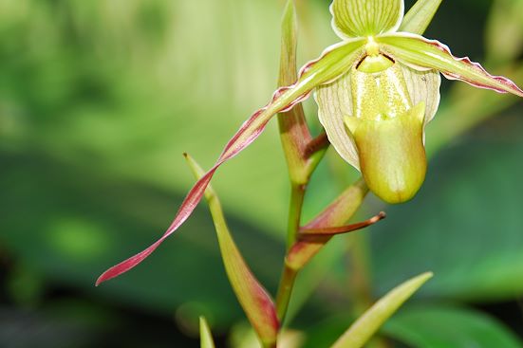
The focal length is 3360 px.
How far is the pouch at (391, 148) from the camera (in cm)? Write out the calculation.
Opposite edges: (396, 113), (396, 204)
Physical size ≈ 2.3 cm
Size in the image = 204 - 113 = 91 px
Depth = focal length × physical size / size in the image = 3360 × 2.3 / 91 = 84.9 cm
